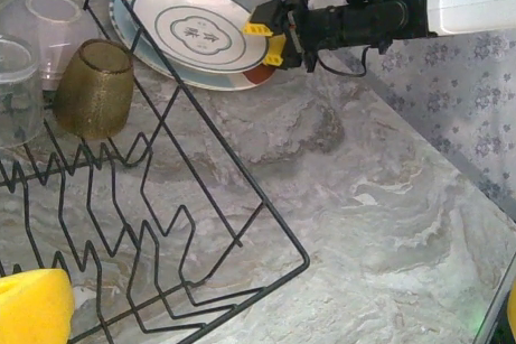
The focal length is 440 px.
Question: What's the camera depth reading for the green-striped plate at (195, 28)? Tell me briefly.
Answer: Maybe 25.5 inches.

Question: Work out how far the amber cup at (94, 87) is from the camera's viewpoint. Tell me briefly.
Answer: 15.8 inches.

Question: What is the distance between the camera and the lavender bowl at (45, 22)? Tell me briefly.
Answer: Its depth is about 16.9 inches.

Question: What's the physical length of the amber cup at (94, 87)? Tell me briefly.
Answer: 3.8 inches.

